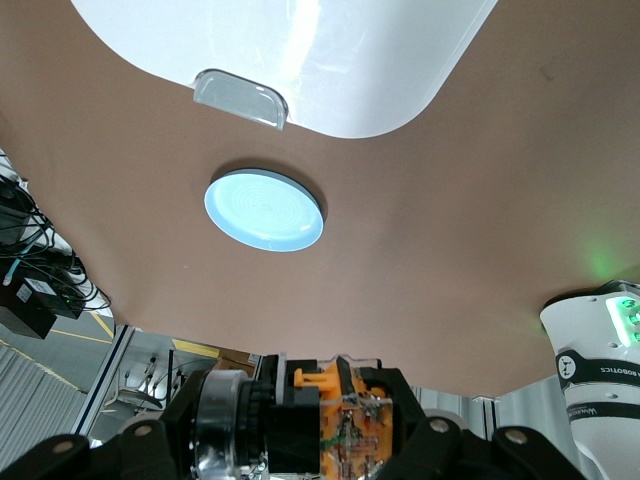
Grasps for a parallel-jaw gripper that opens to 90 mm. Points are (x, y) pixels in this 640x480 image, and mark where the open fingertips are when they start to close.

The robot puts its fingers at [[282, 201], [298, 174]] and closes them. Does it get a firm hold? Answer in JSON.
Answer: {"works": true}

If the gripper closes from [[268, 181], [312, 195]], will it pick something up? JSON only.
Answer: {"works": false, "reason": "too_narrow"}

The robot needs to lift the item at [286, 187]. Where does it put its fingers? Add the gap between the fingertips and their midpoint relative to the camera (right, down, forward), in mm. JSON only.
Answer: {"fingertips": [[290, 206], [316, 189]], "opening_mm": 61, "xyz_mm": [-28, -64, 572]}

